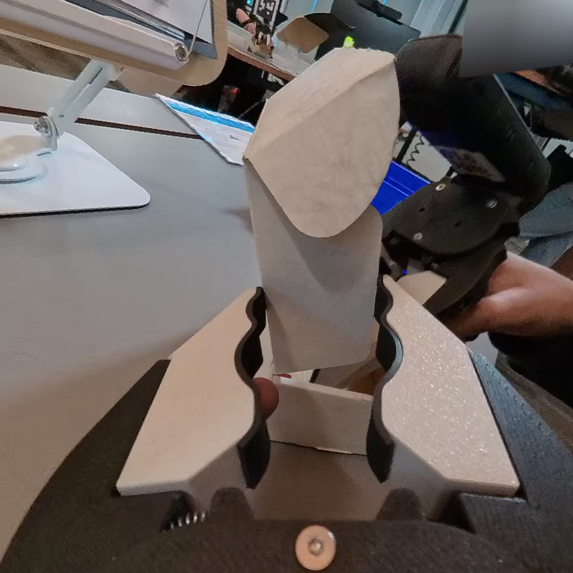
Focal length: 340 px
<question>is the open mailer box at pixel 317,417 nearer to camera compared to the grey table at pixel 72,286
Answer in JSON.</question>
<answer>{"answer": true}</answer>
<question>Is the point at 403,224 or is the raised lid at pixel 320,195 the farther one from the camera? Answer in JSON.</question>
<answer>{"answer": "point at 403,224"}</answer>
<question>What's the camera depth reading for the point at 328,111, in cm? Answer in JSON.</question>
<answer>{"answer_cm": 9.7}</answer>
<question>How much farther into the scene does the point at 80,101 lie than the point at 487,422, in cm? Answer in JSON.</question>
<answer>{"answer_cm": 27.3}</answer>
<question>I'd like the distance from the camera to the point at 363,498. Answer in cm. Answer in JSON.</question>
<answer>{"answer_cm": 18.4}</answer>
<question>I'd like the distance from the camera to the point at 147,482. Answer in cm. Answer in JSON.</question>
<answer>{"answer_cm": 6.2}</answer>
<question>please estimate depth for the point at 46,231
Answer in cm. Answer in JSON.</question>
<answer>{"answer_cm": 28.5}</answer>
